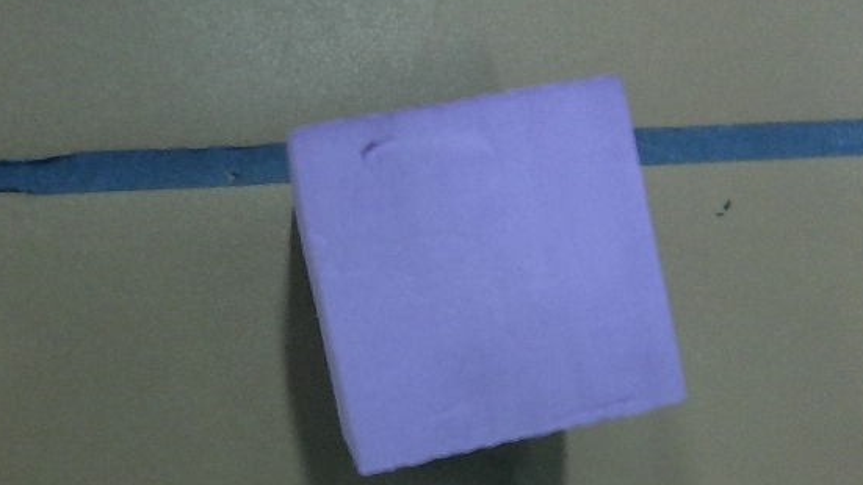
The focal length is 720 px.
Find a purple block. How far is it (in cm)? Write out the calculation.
Position in the image: (476, 230)
Endpoints: (450, 103), (519, 439)
Apparent size = √((519 - 450)² + (439 - 103)²) = 343 px
Actual size ≈ 5.9 cm
Distance from the camera = focal length · actual size / apparent size = 720 · 5.9 / 343 = 12.4 cm
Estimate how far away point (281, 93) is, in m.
0.180
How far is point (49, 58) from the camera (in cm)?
17.3
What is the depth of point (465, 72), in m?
0.185
